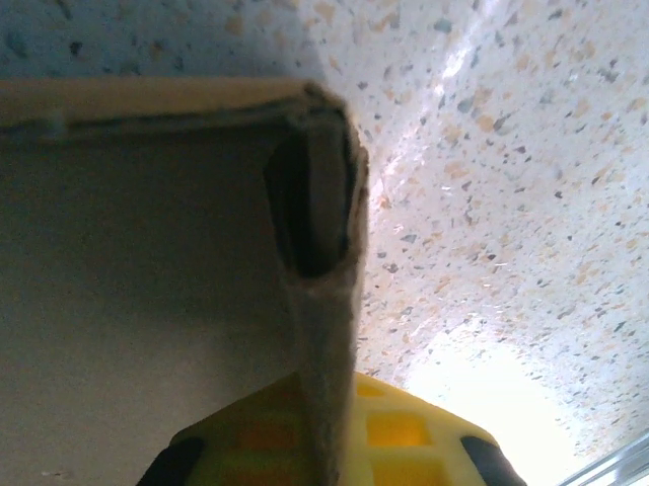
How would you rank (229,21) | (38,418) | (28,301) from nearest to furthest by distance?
(229,21), (28,301), (38,418)

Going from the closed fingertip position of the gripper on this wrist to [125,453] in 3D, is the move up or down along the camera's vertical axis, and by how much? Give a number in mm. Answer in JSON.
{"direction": "down", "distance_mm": 34}

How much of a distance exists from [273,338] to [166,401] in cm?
4.0

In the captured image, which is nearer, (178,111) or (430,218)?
(178,111)

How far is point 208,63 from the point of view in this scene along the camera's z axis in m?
0.065

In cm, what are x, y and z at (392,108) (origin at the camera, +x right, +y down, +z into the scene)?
(1.3, -2.6, 7.5)

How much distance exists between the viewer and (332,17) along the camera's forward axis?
64 millimetres

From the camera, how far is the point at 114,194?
0.247ft

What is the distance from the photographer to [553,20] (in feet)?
0.229

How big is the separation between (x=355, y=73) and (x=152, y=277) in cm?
6.1

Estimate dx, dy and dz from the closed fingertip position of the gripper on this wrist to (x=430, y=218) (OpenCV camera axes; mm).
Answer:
(23, -41, 0)

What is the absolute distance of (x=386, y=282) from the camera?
105 millimetres

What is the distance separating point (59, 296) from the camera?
87 millimetres

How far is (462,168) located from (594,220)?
0.045 meters

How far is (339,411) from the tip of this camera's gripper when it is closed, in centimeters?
2.2

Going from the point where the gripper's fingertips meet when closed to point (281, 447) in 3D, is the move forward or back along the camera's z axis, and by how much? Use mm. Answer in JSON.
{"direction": "back", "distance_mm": 31}

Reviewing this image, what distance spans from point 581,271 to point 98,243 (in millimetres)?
126

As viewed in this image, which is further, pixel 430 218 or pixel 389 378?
pixel 389 378

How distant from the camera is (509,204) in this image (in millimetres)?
95

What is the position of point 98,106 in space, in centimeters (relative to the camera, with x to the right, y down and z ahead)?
(-3.8, -2.3, 6.5)

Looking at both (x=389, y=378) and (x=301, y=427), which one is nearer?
(x=301, y=427)

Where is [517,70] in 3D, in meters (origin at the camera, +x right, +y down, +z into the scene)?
(0.036, -0.033, 0.074)

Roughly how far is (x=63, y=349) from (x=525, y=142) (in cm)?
11.9

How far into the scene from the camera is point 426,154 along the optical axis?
0.083m

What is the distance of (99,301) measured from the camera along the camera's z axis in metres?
0.090

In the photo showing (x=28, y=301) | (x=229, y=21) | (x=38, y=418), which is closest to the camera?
(x=229, y=21)

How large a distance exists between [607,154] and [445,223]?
0.040m
